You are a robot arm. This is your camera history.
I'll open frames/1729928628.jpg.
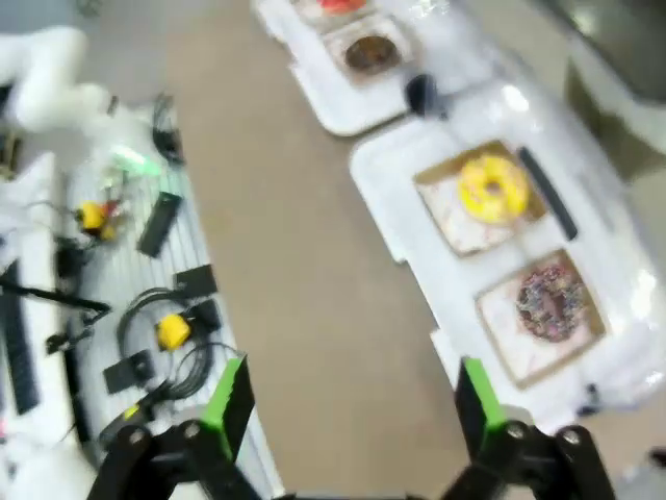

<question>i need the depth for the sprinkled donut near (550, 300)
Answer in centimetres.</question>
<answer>roughly 40.5 centimeters</answer>
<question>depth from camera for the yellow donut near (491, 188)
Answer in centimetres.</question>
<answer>roughly 46.5 centimeters</answer>
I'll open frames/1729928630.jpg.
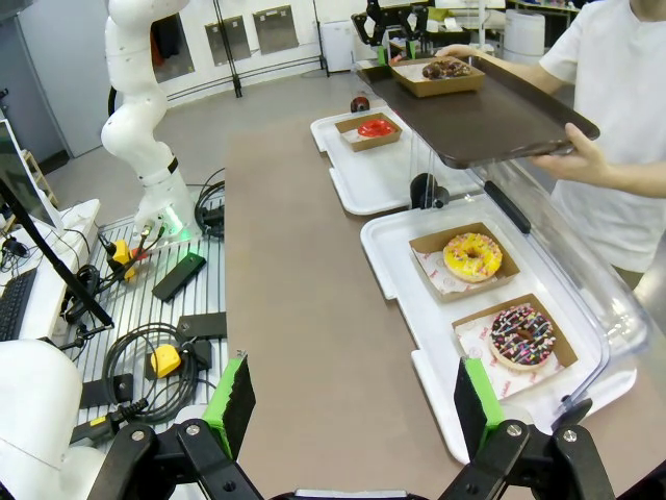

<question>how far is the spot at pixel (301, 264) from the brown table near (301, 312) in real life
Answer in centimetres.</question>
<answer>roughly 10.5 centimeters</answer>
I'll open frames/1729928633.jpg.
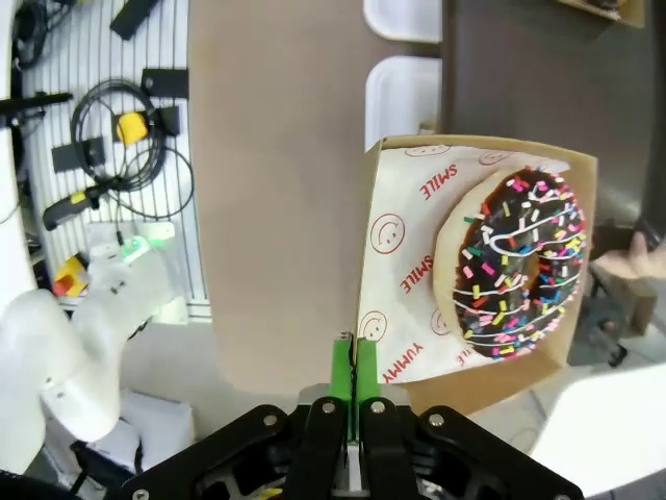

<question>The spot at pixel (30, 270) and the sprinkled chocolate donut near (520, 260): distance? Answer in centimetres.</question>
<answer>roughly 97.1 centimeters</answer>
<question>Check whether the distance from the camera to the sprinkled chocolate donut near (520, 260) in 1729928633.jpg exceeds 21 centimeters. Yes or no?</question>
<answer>no</answer>
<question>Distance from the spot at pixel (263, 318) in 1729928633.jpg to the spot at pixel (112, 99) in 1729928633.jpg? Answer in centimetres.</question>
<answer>roughly 52.7 centimeters</answer>
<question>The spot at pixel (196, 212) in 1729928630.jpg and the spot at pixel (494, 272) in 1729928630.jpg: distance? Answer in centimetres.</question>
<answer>roughly 81.2 centimeters</answer>
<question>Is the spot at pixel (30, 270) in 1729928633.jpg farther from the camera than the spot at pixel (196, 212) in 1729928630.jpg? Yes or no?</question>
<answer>no</answer>
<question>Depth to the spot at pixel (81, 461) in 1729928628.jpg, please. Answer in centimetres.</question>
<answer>roughly 60.0 centimeters</answer>
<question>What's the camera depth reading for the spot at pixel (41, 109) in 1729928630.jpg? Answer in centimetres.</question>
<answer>roughly 317.0 centimeters</answer>
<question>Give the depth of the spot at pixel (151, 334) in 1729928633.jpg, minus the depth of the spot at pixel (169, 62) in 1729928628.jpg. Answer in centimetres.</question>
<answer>100.9 centimeters</answer>
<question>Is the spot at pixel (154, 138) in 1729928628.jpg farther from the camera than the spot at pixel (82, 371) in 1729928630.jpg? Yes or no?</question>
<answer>yes</answer>
